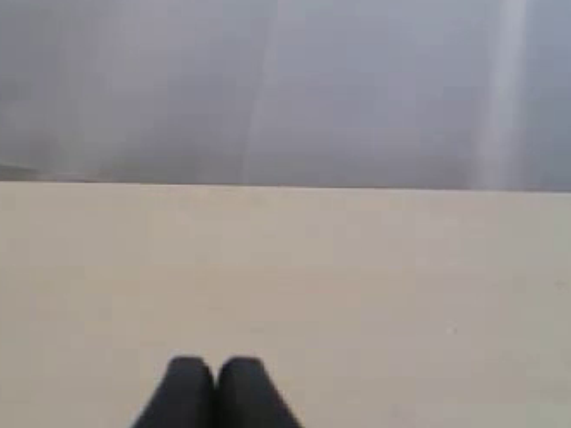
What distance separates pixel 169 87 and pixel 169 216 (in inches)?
13.48

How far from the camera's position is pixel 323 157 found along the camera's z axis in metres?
1.012

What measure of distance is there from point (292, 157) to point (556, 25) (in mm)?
320

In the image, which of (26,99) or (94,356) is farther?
(26,99)

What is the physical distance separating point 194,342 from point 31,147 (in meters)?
0.548

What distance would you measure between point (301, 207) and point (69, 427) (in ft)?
1.016

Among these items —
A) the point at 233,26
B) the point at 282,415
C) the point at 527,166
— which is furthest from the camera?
the point at 527,166

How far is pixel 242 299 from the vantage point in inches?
21.64

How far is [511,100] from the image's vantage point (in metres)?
1.004

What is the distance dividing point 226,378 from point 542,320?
49.0 cm

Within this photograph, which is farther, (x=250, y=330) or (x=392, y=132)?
(x=392, y=132)

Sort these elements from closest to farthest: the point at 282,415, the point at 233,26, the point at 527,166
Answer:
the point at 282,415, the point at 233,26, the point at 527,166

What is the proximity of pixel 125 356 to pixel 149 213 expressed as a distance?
0.623ft

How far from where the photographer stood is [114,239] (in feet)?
1.978

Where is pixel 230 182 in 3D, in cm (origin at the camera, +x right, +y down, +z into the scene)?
(-6.6, -3.8, 101.4)

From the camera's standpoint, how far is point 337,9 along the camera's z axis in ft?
3.064

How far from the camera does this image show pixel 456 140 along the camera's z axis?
40.06 inches

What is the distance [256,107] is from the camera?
97.6cm

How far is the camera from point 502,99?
100.2cm

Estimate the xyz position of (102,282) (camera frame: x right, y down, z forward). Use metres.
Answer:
(-0.120, 0.045, 0.548)

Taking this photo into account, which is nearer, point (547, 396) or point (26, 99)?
point (547, 396)

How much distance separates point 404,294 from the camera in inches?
22.73

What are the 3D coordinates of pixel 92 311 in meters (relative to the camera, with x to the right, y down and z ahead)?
(-0.119, 0.060, 0.516)
